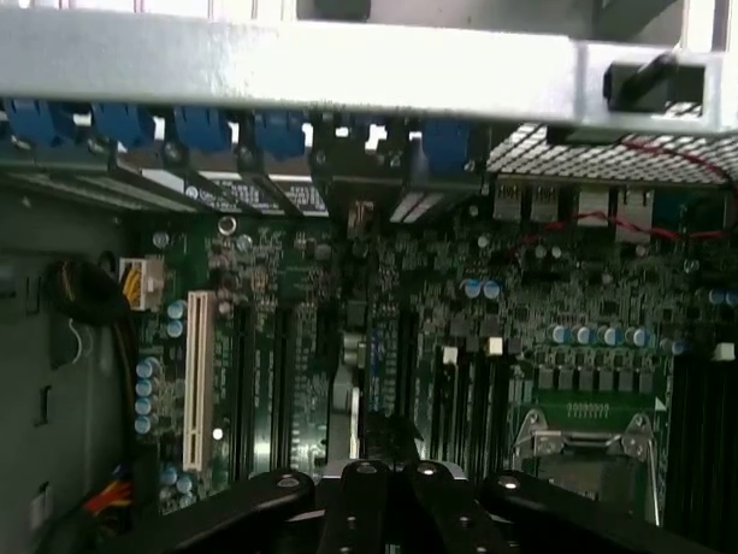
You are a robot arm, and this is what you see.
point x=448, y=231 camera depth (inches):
9.4
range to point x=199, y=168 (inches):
5.2
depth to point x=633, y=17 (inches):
9.6
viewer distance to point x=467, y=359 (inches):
9.3
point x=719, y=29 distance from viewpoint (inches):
10.4
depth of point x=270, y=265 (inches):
9.4
